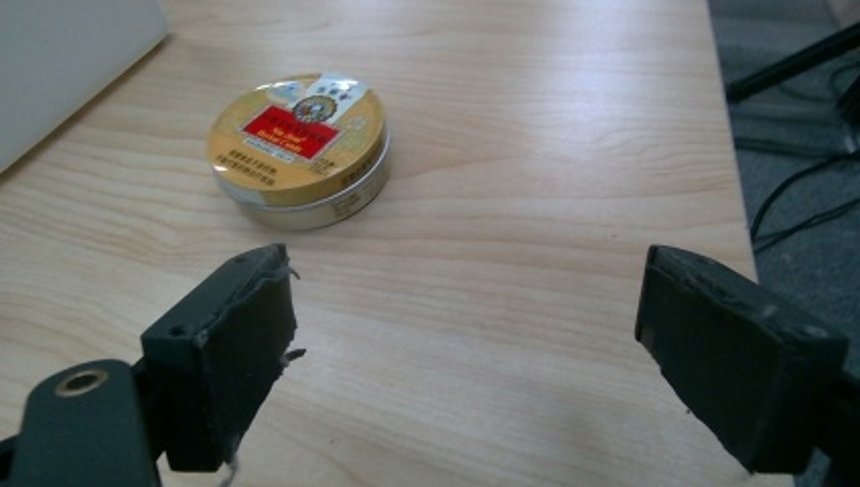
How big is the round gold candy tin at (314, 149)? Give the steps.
Real size ≈ 6.3 cm
Endpoints: (217, 178), (386, 128)
Size in pixels = √((386 − 217)² + (178 − 128)²) = 176 px
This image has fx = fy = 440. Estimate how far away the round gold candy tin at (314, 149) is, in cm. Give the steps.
Distance = focal length × real size / size in pixels = 440 × 6.3 / 176 = 15.8 cm
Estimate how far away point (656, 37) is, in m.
0.232
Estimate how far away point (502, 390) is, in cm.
12.7
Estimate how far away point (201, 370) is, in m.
0.063
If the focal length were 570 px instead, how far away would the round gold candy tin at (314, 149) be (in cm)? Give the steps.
Distance = focal length × real size / size in pixels = 570 × 6.3 / 176 = 20.4 cm
